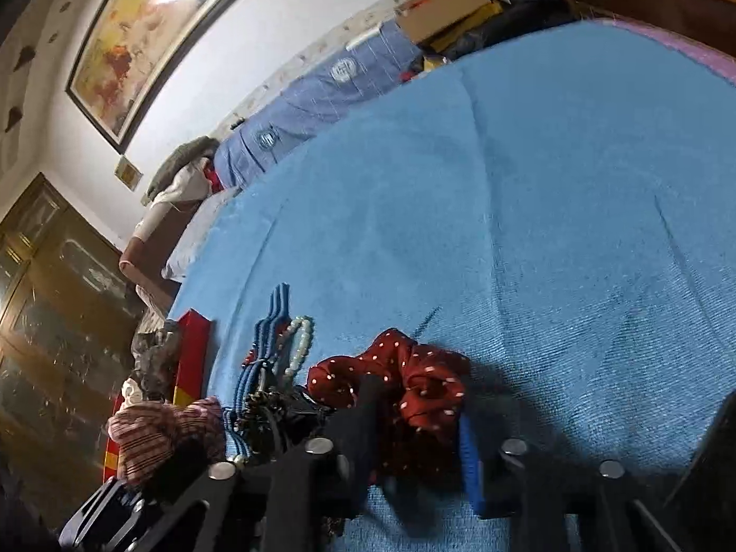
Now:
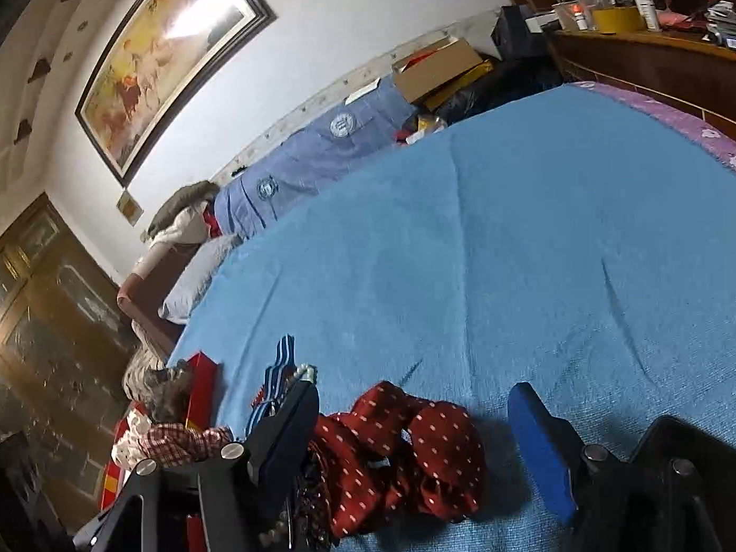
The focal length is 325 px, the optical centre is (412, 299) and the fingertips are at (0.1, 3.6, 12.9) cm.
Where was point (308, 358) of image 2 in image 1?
[304, 309]
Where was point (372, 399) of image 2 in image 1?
[372, 354]
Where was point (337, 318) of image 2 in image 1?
[338, 265]
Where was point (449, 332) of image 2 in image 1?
[473, 276]
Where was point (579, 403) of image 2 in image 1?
[640, 368]
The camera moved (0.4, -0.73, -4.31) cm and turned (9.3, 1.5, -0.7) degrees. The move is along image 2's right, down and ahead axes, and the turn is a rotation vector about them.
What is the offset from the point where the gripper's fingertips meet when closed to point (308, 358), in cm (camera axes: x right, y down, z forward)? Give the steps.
Match in image 1: (304, 309)
Lens distortion: too large to triangulate
Estimated depth ≈ 28.0 cm
Right of the camera ≈ -9.5 cm
Down from the camera ≈ 5.3 cm
From the fingertips = (right, down, depth) - fingertips = (-9.5, 5.3, 28.0) - (0.1, 3.6, 12.9) = (-9.6, 1.7, 15.1) cm
If I closed now, would that point be between the fingertips? no
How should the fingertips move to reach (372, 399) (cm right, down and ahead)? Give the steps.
Match in image 1: (372, 354)
Lens distortion: too large to triangulate
Estimated depth ≈ 14.9 cm
Right of the camera ≈ -1.9 cm
Down from the camera ≈ 4.8 cm
From the fingertips = (right, down, depth) - fingertips = (-1.9, 4.8, 14.9) - (0.1, 3.6, 12.9) = (-2.0, 1.2, 2.0) cm
If I closed now, would that point be between the fingertips? no
